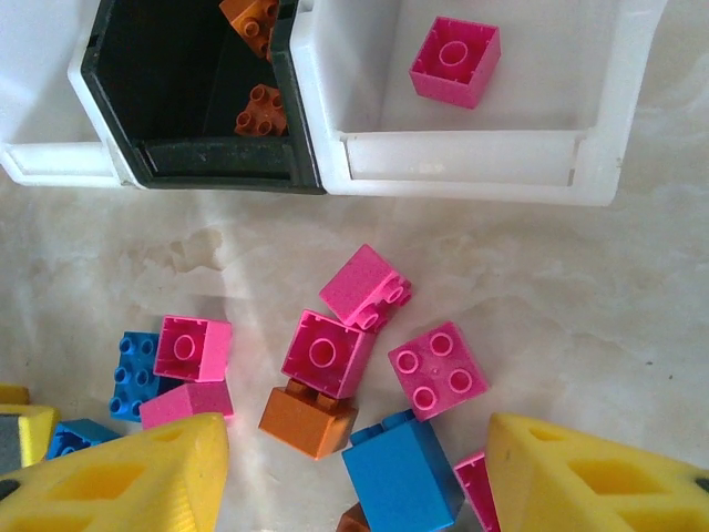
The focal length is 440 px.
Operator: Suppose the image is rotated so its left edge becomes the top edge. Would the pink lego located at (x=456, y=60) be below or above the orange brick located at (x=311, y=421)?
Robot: below
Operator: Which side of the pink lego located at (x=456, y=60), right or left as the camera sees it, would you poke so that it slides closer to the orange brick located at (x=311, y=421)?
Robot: right
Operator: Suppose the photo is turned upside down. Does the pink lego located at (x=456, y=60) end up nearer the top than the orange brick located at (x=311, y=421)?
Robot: no
